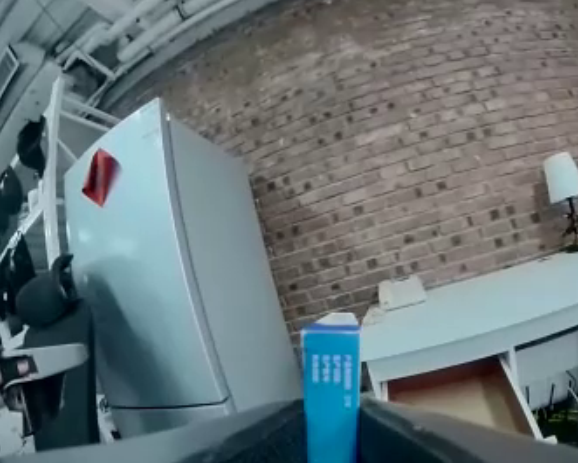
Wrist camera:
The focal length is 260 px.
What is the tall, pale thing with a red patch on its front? It is a refrigerator.
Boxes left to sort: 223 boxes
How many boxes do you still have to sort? I still have 223 boxes to sort.
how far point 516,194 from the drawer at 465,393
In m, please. 0.842 meters
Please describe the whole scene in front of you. The view is tilted, showing a room with a brick wall and pipes running overhead. A tall fridge stands beside a white rack hung with dark items on the left, and a white desk with a lamp and an open drawer is on the right. A blue box with pale printing is held up close at the bottom of the view.
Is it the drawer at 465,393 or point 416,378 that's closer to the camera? the drawer at 465,393
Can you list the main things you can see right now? I can see a refrigerator, a brick wall, a white desk with an open drawer, a lamp, a blue box and some dark items hanging on a white rack.
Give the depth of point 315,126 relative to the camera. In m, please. 1.179 meters
